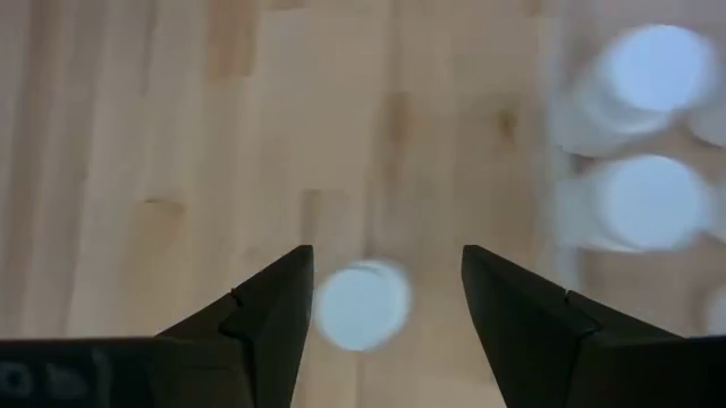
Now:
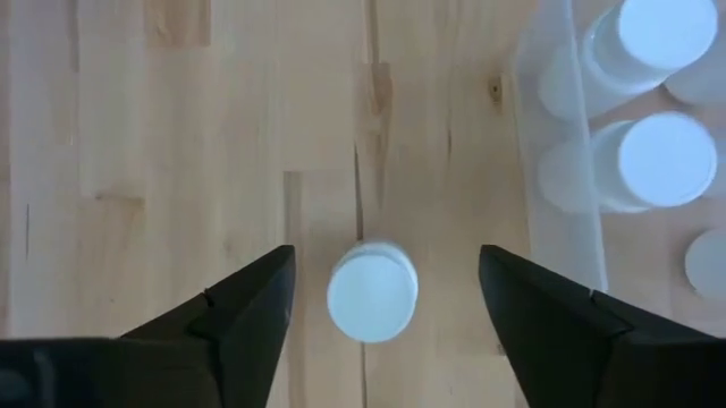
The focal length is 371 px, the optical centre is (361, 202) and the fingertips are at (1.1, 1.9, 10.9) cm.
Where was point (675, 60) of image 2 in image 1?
[662, 102]
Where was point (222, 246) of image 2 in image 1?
[244, 255]
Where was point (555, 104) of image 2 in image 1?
[563, 139]
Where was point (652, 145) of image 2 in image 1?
[637, 187]
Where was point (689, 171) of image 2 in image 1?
[674, 215]
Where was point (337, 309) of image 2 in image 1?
[329, 320]
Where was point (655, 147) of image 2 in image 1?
[639, 189]
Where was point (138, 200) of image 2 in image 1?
[181, 206]
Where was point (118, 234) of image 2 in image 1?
[161, 235]
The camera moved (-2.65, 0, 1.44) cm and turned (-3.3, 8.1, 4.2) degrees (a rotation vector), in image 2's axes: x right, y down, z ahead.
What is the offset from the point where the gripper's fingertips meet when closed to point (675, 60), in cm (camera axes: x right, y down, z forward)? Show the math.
Same point in image 1: (662, 102)
Lens distortion: small
With the camera's turn undone = (662, 102) rotated by (3.3, -8.1, -4.2) degrees = (580, 71)
Shift in x = 580 − 675 = -95 px
Pixels from centre = 580 − 361 = 219 px
Depth = (focal length × move right − pixels from centre × move ahead) ÷ shift = (371 × (-2.65) − 219 × 1.44) ÷ (-95) = (-983.15 − 315.36) ÷ (-95) = -1298.51 ÷ (-95) = 13.7 cm
Right of the camera ≈ 11.8 cm
Down from the camera ≈ -5.3 cm
From the fingertips = (right, down, depth) − fingertips = (11.8, -5.3, 13.7) − (1.1, 1.9, 10.9) = (10.7, -7.2, 2.8) cm
Would the fingertips close on that exact spot? no
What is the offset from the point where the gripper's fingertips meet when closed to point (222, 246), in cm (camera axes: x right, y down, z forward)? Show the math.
Same point in image 1: (244, 255)
Lens distortion: small
With the camera's turn undone = (244, 255) rotated by (3.3, -8.1, -4.2) degrees = (188, 246)
Shift in x = 188 − 222 = -34 px
Pixels from centre = 188 − 361 = -173 px
Depth = (focal length × move right − pixels from centre × move ahead) ÷ shift = (371 × (-2.65) − (-173) × 1.44) ÷ (-34) = (-983.15 − (-249.12)) ÷ (-34) = -734.03 ÷ (-34) = 21.6 cm
Right of the camera = (x − centre x) × depth ÷ focal length = (222 − 361) × 21.6 ÷ 371 = -8.1 cm
Down from the camera = (y − centre y) × depth ÷ focal length = (246 − 202) × 21.6 ÷ 371 = 2.6 cm
From the fingertips = (right, down, depth) − fingertips = (-8.1, 2.6, 21.6) − (1.1, 1.9, 10.9) = (-9.2, 0.7, 10.7) cm
Would the fingertips close on that exact spot? no
